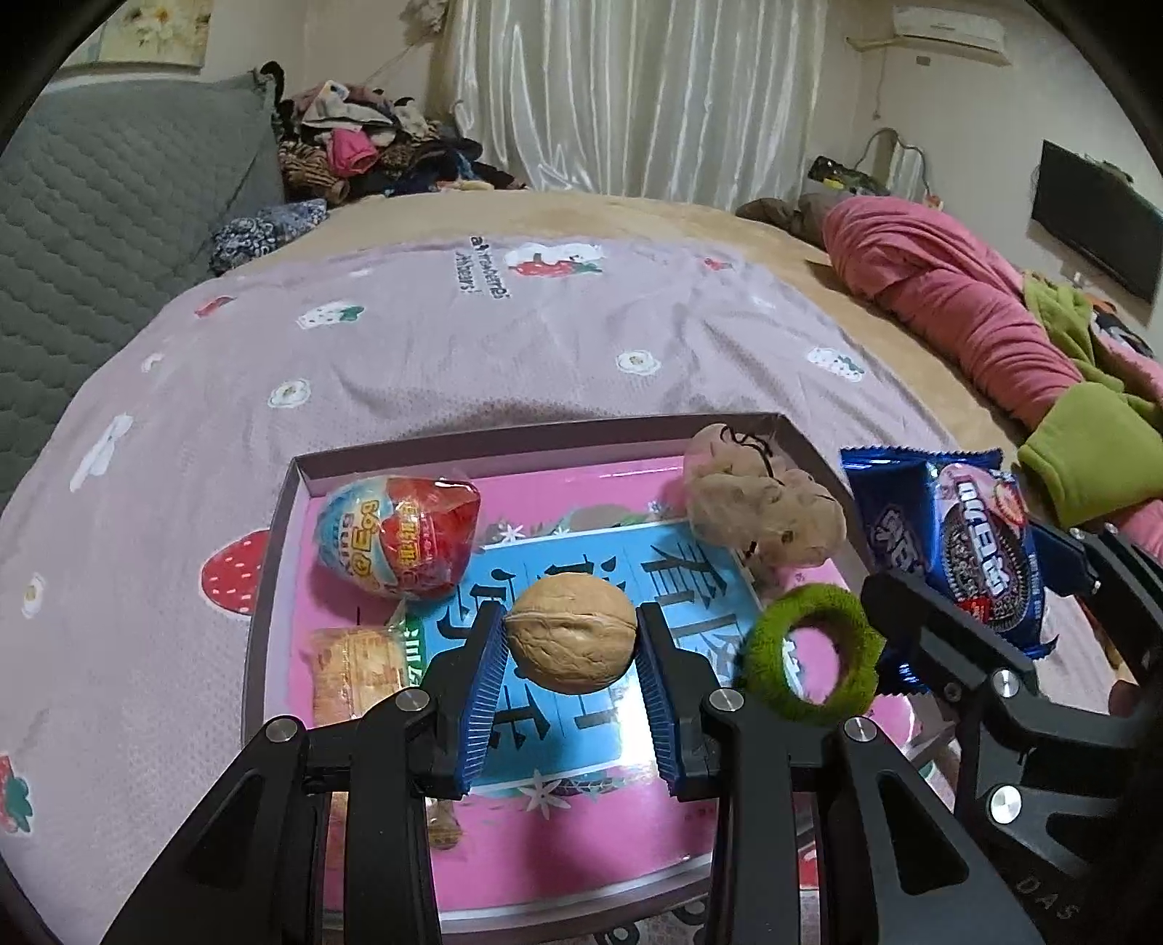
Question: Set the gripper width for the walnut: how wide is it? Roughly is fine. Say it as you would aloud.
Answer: three centimetres

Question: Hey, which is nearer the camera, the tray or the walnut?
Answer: the walnut

